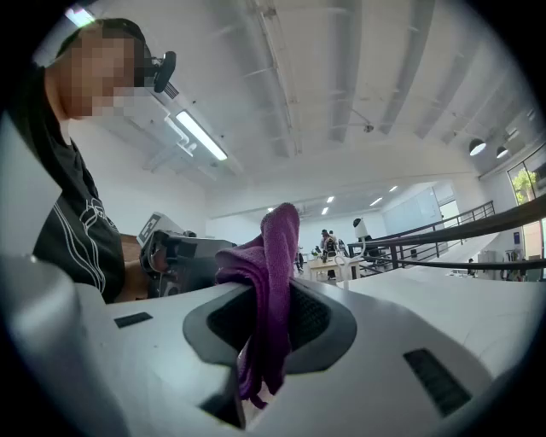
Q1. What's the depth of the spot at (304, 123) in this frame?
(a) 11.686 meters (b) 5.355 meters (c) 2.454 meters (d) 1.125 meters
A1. c

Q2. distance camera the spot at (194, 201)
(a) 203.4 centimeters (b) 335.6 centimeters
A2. b

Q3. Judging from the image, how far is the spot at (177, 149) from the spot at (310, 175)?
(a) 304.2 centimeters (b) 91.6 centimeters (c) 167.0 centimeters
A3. a

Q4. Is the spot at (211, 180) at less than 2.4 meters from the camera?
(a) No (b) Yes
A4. a

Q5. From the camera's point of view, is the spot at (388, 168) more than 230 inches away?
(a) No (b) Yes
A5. a

